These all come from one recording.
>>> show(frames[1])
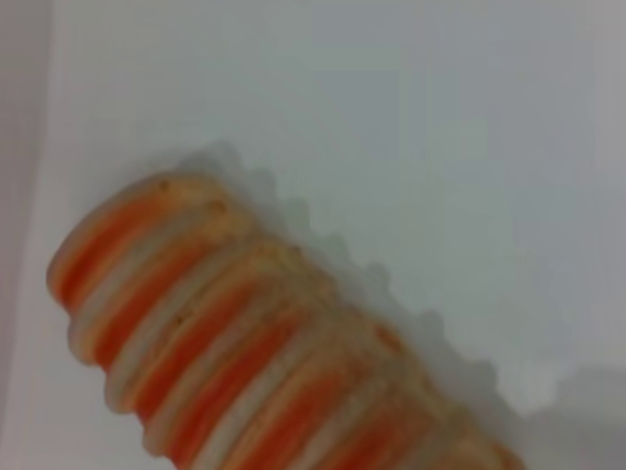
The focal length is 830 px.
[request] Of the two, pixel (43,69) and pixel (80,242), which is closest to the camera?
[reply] Pixel (80,242).
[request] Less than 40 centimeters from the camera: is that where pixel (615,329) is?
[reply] Yes.
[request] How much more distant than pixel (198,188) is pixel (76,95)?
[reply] About 3.4 centimeters.
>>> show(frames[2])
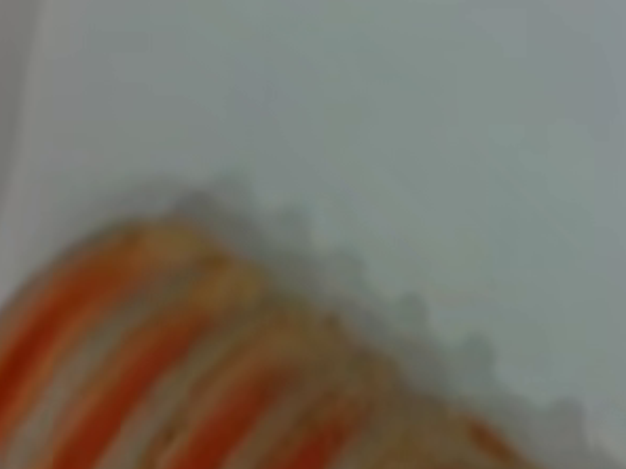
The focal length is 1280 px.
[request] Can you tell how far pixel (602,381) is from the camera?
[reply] About 20.6 centimeters.
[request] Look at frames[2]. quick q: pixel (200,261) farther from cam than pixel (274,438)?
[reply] Yes.
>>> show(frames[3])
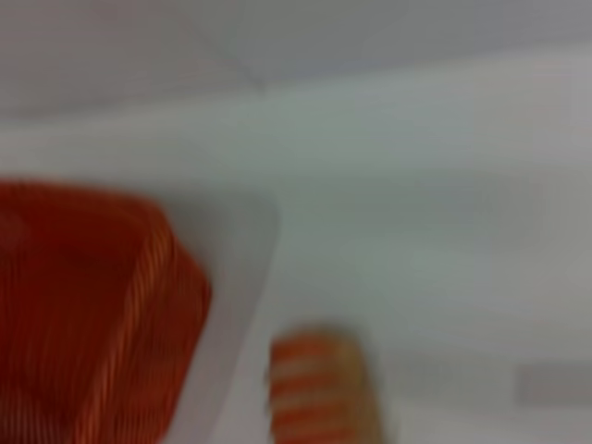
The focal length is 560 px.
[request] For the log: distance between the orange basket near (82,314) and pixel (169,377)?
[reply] About 13.0 centimeters.
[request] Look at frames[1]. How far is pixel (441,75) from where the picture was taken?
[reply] About 20.8 centimeters.
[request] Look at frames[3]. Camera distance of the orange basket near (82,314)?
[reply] About 45.4 centimeters.
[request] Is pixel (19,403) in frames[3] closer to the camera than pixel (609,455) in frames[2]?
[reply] No.
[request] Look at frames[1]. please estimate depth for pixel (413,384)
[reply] About 19.3 centimeters.
